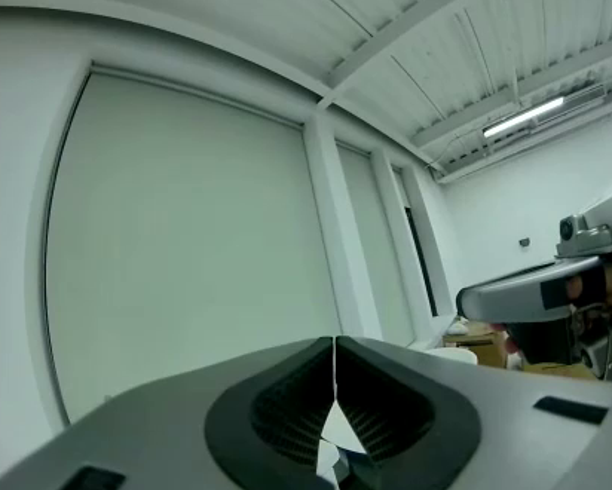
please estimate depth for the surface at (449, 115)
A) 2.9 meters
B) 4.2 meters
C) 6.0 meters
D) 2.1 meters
D
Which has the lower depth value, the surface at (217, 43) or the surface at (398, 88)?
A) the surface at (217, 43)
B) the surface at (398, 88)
A
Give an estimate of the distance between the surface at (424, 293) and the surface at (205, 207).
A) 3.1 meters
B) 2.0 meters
B
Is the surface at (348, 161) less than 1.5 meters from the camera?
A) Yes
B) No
B
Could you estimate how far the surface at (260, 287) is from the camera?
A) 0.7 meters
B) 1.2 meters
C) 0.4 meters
B
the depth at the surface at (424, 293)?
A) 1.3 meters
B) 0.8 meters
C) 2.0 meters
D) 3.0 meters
C
